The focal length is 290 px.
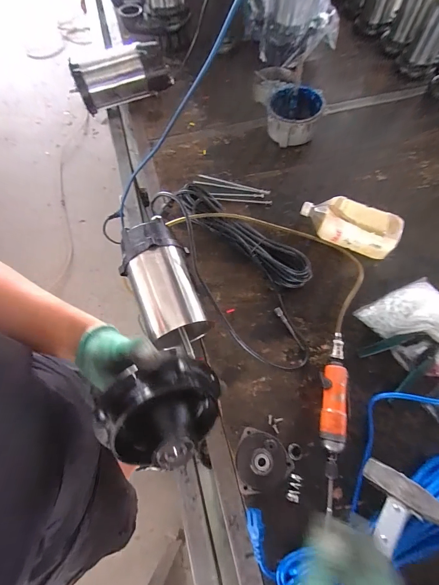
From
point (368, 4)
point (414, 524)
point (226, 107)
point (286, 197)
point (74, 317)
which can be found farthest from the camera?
point (368, 4)

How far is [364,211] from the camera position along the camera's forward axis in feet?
2.15

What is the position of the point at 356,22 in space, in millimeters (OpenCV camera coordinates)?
(522, -1028, 1087)

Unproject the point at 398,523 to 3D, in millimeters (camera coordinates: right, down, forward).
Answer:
(261, 337, 416)

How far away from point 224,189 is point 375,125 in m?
0.50

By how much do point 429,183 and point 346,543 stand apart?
2.761 ft

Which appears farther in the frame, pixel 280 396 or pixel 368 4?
pixel 368 4

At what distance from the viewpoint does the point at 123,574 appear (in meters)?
1.12

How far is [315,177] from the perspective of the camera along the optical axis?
756mm

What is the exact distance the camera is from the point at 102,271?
1.66 meters

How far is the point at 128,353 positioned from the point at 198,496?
0.33 m

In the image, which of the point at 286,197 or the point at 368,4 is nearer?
the point at 286,197

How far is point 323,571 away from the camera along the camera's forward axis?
0.764 feet

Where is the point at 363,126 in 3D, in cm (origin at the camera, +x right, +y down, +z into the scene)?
(42.0, -48.4, 83.3)

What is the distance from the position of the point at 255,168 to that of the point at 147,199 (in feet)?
1.13

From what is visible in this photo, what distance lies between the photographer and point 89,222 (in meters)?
1.75

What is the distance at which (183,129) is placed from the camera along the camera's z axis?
0.86 m

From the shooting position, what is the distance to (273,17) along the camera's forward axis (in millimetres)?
891

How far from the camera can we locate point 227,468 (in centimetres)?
48.2

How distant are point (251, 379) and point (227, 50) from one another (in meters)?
1.17

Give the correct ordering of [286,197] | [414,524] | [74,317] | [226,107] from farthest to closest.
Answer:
[226,107] → [286,197] → [414,524] → [74,317]

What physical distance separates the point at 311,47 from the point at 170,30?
480 millimetres

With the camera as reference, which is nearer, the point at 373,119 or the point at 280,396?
the point at 280,396
